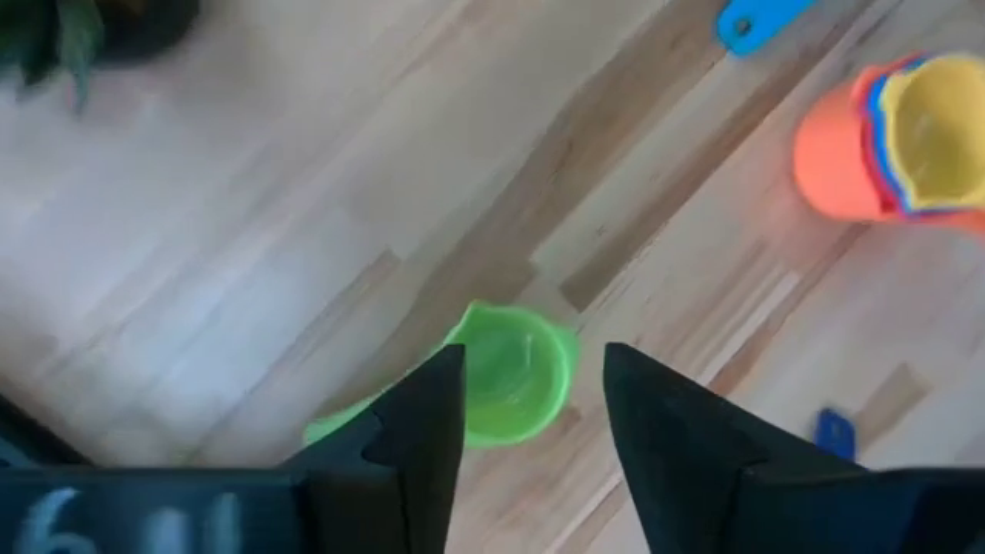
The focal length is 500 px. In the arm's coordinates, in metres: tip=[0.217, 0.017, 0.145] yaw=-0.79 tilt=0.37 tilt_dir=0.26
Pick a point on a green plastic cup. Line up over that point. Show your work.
Green plastic cup: at (520, 351)
Where the gripper would land: (467, 313)
Offset right in the picture: about 0.028 m
Offset up in the picture: about -0.021 m
Picture right, in the arm's axes = (cos(yaw), sin(yaw)) = (cos(-0.79), sin(-0.79)) = (0.704, -0.710)
Picture up, in the arm's axes = (-sin(yaw), cos(yaw)) = (0.710, 0.704)
Move = offset right * picture right + offset up * picture up = 0.028 * (0.704, -0.710) + (-0.021) * (0.710, 0.704) = (0.005, -0.035) m
Target = tip + move = (0.217, 0.017) + (0.005, -0.035) = (0.222, -0.018) m
Length of the move = sqrt(0.005^2 + (-0.035)^2) = 0.035 m
Lined up before the move (within 0.02 m)? 0.035 >= 0.02, so no
